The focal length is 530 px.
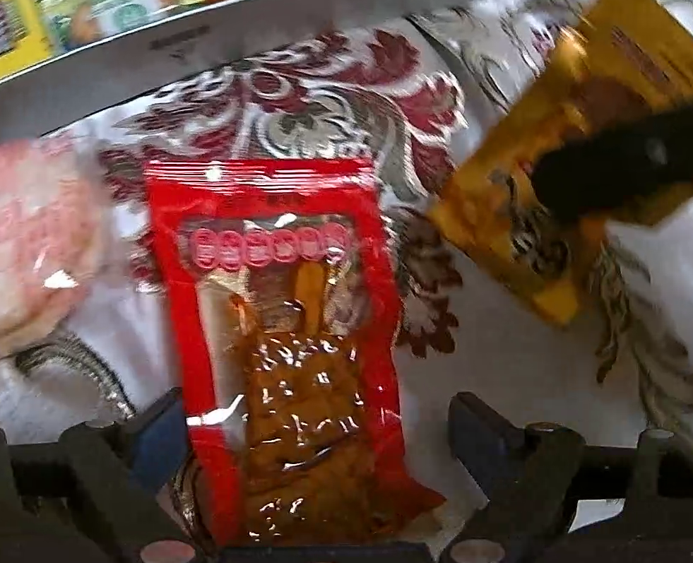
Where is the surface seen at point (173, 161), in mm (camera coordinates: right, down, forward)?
(-57, -40, 167)

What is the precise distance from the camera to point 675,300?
0.182 m

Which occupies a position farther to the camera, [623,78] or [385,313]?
[385,313]

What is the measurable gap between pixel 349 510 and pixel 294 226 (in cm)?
8.9

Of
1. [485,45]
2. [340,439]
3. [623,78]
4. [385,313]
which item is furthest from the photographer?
[485,45]

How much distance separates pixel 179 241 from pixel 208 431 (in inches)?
2.22

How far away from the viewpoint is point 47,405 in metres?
0.120

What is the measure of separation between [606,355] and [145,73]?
0.200 m

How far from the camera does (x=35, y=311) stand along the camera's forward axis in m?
0.120

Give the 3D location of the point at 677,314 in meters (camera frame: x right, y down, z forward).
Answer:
(0.130, 0.013, 0.177)

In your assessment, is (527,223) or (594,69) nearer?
(594,69)

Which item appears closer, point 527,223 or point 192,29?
point 527,223

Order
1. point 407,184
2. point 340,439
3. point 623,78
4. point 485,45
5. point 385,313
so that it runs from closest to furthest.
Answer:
1. point 623,78
2. point 340,439
3. point 385,313
4. point 407,184
5. point 485,45

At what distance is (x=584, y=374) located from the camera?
6.73 inches

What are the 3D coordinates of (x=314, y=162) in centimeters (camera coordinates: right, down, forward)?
(-1.1, -4.1, 17.8)

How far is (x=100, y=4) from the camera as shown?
18.3 cm

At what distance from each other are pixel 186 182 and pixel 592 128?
12.4cm

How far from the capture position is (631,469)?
0.081 meters

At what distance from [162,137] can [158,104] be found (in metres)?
0.019

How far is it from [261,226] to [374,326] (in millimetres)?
48

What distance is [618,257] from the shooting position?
0.193 metres

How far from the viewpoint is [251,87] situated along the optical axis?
0.637 ft

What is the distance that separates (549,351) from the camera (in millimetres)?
176
